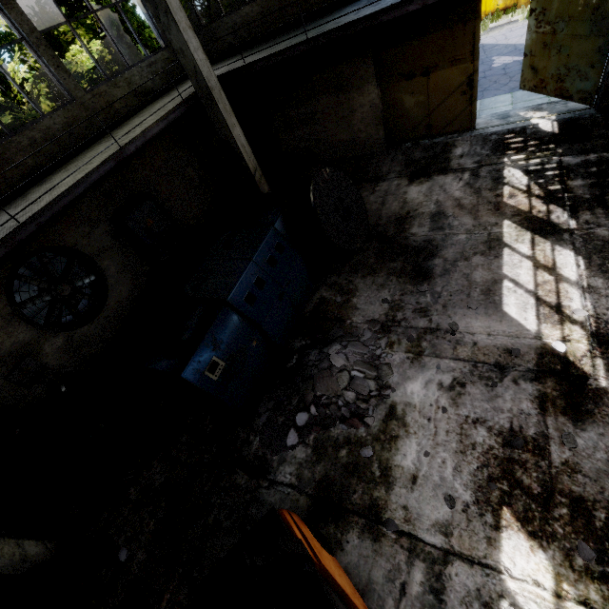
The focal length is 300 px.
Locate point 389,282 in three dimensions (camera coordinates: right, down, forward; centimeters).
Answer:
(192, -50, 688)

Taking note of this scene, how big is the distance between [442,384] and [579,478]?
189cm

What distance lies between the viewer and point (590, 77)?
26.5 ft

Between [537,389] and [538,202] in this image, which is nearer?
[537,389]

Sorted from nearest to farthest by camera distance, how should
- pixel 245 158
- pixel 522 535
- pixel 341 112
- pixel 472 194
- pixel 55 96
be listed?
pixel 522 535
pixel 472 194
pixel 245 158
pixel 341 112
pixel 55 96

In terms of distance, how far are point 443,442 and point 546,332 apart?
2536mm

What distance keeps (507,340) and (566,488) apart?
2.18 m

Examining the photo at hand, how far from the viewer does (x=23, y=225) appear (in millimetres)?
5172

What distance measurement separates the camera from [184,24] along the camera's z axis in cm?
705

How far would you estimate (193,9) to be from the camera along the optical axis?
9.59 meters

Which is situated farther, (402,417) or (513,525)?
(402,417)

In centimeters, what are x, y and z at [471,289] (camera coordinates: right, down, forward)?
(330, -29, 601)

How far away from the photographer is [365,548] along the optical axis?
4.05 m

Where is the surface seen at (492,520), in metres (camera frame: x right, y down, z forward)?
(2.35, 2.69, 3.80)

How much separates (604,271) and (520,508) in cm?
430

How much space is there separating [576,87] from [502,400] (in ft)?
31.6

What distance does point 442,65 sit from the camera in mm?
8719

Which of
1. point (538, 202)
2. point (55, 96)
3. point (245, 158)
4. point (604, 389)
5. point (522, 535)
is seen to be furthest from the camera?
point (55, 96)

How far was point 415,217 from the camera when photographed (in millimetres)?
7984

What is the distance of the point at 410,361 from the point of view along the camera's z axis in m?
5.51

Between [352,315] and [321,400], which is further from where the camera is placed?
[352,315]

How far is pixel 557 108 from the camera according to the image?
9.18m

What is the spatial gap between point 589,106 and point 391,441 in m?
10.6
